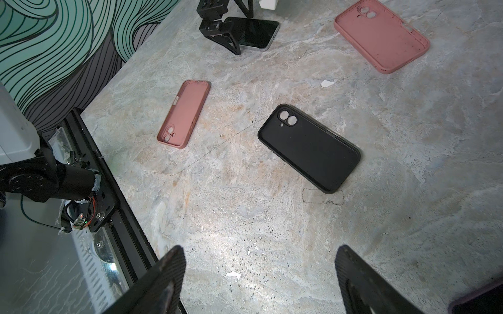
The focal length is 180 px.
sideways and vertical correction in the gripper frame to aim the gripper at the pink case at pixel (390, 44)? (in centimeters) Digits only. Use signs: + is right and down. [21.8, -10.9]
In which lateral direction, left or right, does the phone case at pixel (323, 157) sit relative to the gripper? right
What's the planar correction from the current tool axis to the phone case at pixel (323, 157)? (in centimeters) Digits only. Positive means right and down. [10.0, 3.5]
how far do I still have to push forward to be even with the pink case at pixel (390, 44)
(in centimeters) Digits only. 26.9
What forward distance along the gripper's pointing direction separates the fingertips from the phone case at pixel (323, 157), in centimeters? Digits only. 17.1
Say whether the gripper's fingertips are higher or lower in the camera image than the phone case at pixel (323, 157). lower
